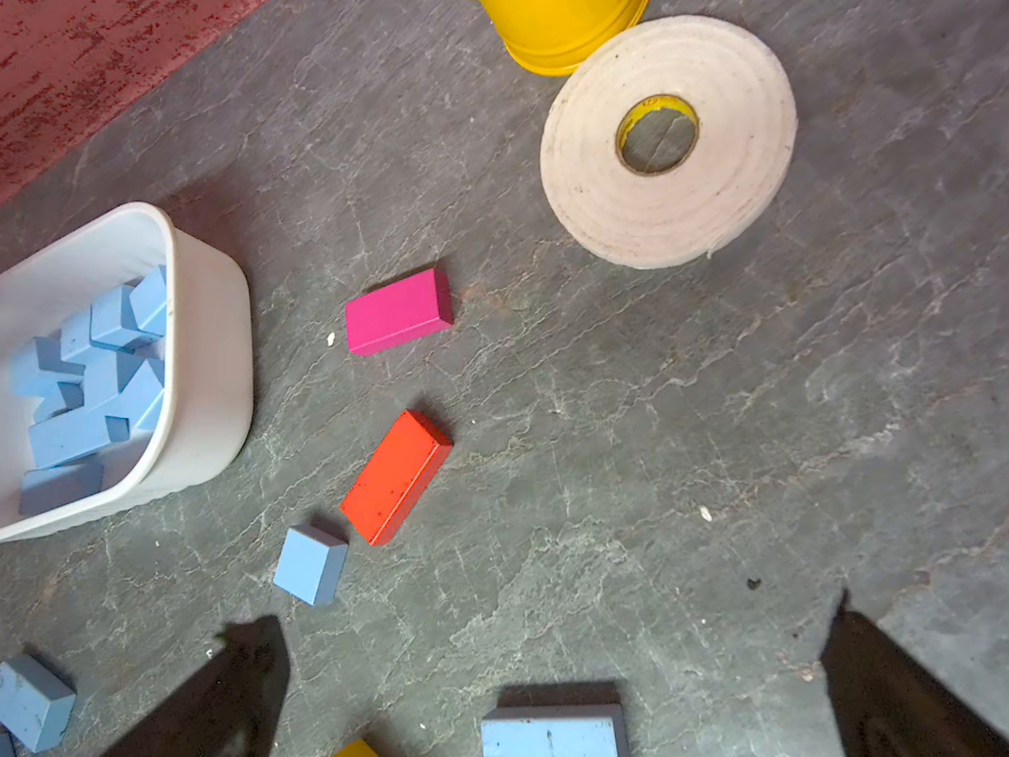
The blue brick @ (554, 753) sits 22.5 cm from the camera.
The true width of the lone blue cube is 3.5 cm.
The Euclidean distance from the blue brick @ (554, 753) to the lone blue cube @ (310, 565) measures 14.9 cm.
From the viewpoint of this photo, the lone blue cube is 28.9 cm away.
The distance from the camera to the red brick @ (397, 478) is 28.1 cm.
